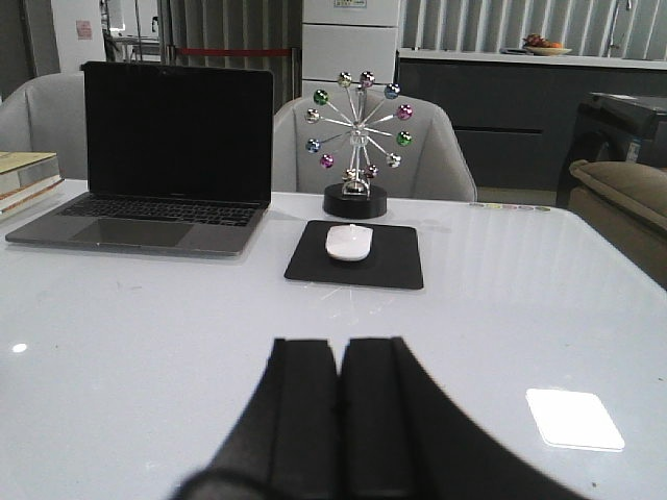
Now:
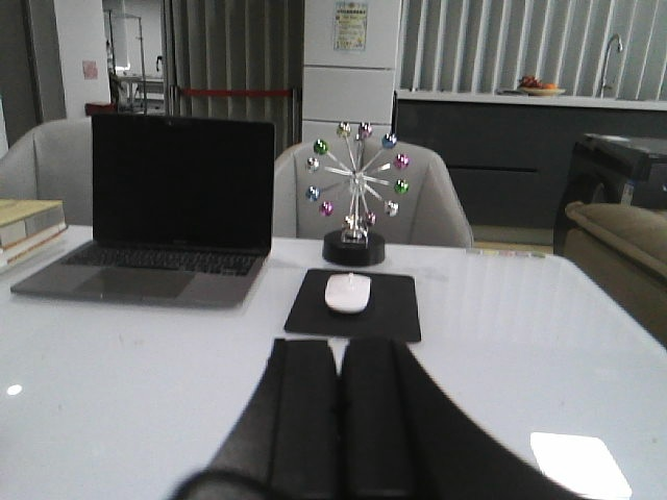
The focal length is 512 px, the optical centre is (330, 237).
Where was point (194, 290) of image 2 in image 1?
[193, 239]
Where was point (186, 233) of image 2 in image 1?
[183, 185]
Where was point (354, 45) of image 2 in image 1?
[356, 2]
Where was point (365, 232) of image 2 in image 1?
[366, 185]
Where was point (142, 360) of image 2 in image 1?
[140, 305]
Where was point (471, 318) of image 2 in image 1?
[474, 267]
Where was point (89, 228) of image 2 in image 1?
[84, 181]
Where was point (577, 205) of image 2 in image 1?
[582, 163]
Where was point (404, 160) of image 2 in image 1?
[408, 111]
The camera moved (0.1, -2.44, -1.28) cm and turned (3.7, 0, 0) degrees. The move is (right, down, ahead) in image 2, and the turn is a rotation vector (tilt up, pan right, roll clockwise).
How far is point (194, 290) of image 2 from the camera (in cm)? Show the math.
In image 1: (193, 239)
Lens distortion: small
Without the rotation = (193, 239) rotated by (-3.7, 0, 0) degrees = (193, 272)
Shift in y = 272 - 290 = -18 px
Pixels from centre = 272 - 237 = 35 px
Depth = (focal length * move down - pixels from centre * move ahead) / shift = (512 * (-2.44) - 35 * (-1.28)) / (-18) = (-1249.28 - (-44.8)) / (-18) = -1204.48 / (-18) = 66.9 cm
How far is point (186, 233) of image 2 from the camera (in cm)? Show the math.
In image 1: (183, 185)
Lens distortion: small
Without the rotation = (183, 185) rotated by (-3.7, 0, 0) degrees = (184, 218)
Shift in y = 218 - 233 = -15 px
Pixels from centre = 218 - 237 = -19 px
Depth = (focal length * move down - pixels from centre * move ahead) / shift = (512 * (-2.44) - (-19) * (-1.28)) / (-15) = (-1249.28 - 24.32) / (-15) = -1273.6 / (-15) = 84.9 cm
